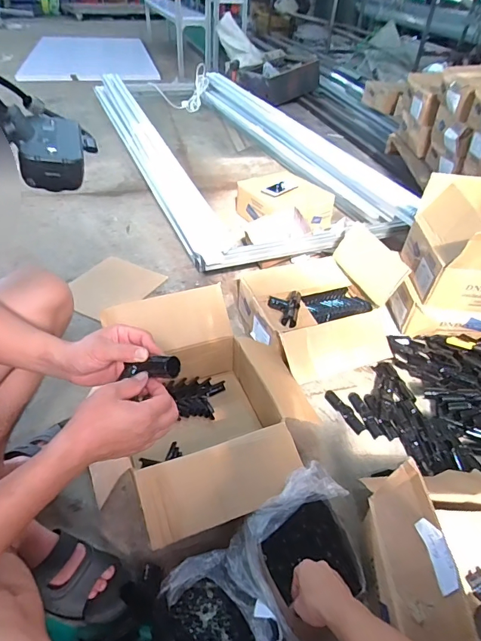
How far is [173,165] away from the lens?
1.746 meters

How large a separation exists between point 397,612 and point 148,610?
38.6 cm

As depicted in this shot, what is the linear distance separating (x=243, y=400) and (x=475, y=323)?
705 millimetres

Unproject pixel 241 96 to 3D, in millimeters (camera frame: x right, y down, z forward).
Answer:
(9, -1343, 2496)

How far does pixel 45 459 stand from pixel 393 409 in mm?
816

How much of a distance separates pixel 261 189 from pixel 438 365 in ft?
3.107

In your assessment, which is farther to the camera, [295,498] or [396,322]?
[396,322]

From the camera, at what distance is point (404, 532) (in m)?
0.628

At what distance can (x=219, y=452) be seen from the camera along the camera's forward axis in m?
0.772

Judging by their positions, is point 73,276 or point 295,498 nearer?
point 295,498

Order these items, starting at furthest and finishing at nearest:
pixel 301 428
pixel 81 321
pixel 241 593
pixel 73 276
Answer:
pixel 73 276, pixel 81 321, pixel 301 428, pixel 241 593

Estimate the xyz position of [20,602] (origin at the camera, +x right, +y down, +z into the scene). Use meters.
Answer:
(-0.228, 0.292, 0.431)

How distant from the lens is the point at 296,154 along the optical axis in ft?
7.101

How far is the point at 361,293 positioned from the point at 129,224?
38.80 inches

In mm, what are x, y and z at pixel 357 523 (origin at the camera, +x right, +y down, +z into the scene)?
(232, 404, 827)

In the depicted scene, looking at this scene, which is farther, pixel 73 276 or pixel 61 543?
pixel 73 276

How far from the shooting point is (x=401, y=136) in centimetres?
203.8

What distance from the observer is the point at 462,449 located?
0.941 m

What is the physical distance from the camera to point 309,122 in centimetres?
264.3

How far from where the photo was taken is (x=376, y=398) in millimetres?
1038

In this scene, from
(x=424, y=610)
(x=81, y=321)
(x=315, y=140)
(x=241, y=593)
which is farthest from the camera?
(x=315, y=140)

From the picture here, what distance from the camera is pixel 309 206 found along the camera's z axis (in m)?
1.603

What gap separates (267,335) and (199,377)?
0.695 feet
